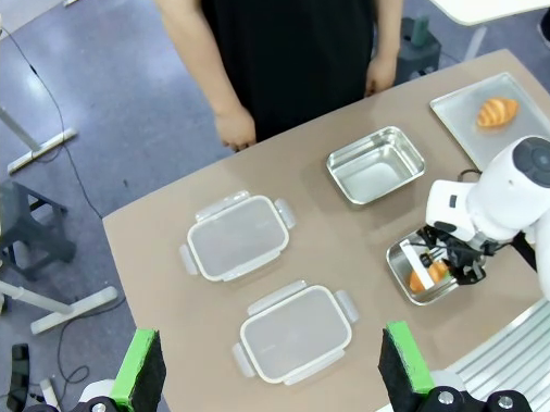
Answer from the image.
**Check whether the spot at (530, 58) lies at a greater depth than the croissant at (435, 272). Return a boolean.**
true

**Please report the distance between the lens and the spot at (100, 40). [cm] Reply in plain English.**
The spot at (100, 40) has a depth from the camera of 236.8cm.

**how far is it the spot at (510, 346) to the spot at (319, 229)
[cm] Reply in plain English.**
The direct distance between the spot at (510, 346) and the spot at (319, 229) works out to 54.3cm.

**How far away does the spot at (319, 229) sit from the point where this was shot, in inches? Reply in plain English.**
The spot at (319, 229) has a depth from the camera of 30.7in.

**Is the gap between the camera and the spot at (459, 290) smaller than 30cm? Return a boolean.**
false

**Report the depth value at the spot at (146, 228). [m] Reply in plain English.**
The camera sees the spot at (146, 228) at a depth of 0.802m.

